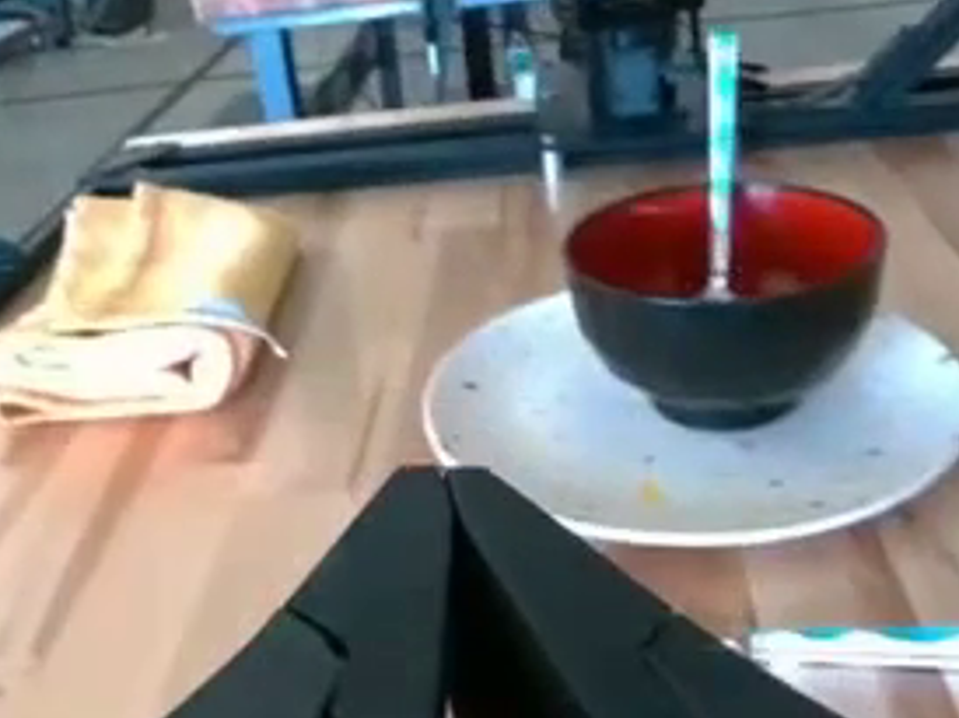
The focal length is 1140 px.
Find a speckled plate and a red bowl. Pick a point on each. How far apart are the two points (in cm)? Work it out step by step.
Speckled plate: at (649, 481), depth ≈ 40.7 cm
Red bowl: at (726, 355), depth ≈ 38.4 cm
Difference in the image plane ≈ 5.0 cm
Depth difference = 40.7 − 38.4 = 2.3 cm
Distance = √(difference in the image plane² + depth difference²) = √(5.0² + 2.3²) = 5.5 cm
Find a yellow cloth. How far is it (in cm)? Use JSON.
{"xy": [134, 341], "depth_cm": 48.8}
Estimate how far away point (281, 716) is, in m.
0.060
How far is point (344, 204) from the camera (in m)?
0.732
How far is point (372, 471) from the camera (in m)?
0.442
